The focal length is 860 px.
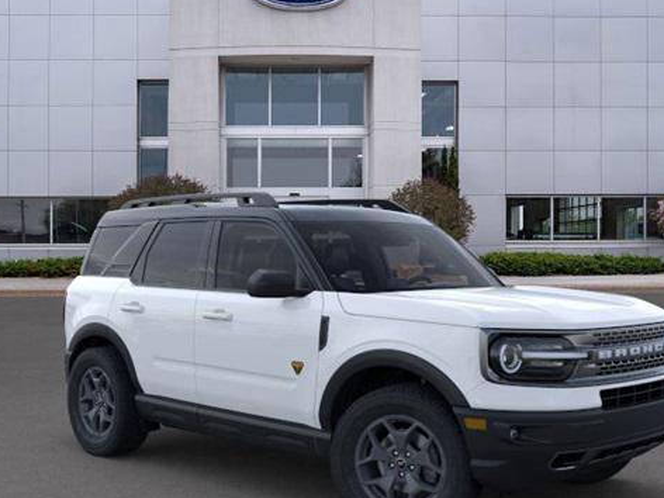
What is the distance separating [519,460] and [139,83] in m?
27.8

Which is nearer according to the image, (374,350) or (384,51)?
(374,350)

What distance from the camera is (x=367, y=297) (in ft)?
15.5

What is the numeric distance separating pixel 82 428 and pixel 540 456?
372 cm

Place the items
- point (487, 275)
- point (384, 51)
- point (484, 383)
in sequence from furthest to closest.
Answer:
point (384, 51)
point (487, 275)
point (484, 383)

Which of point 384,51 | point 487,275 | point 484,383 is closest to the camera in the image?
point 484,383

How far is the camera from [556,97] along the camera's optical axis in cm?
2975

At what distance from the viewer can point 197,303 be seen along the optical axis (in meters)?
5.57

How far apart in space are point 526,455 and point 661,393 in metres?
1.04

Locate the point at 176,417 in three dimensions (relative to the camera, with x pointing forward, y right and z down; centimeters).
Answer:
(565, -102, 111)

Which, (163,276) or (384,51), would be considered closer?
(163,276)

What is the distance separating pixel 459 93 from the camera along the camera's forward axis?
97.6ft

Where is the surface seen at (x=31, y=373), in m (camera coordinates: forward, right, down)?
(9.97, -3.48, 1.44)

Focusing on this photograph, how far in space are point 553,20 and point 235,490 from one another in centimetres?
2745

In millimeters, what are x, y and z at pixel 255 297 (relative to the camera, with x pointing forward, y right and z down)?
(5039, -450, 285)

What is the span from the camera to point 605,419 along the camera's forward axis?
164 inches

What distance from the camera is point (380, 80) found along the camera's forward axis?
89.1ft

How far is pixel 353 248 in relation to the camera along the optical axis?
532 cm

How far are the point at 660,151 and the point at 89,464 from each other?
27.6 metres

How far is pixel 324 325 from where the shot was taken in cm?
481

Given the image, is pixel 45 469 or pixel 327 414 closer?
pixel 327 414

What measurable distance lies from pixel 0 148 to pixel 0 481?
86.4 feet

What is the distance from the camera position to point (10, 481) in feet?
18.3
